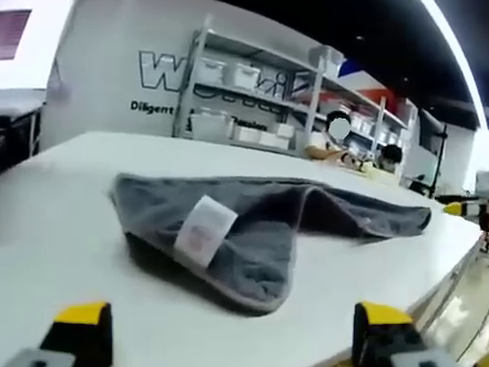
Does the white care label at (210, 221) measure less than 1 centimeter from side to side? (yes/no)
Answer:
no
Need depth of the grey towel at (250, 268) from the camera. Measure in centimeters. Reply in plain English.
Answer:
Relative to the camera, the grey towel at (250, 268) sits at a depth of 17.9 centimeters.
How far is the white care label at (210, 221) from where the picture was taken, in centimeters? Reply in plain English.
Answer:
From the viewpoint of this photo, the white care label at (210, 221) is 16.4 centimeters away.
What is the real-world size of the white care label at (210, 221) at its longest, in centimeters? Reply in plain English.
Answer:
The physical length of the white care label at (210, 221) comes to roughly 4.6 centimeters.
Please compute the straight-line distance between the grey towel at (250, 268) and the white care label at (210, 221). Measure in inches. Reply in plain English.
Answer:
A straight line from the grey towel at (250, 268) to the white care label at (210, 221) would be 2.0 inches long.
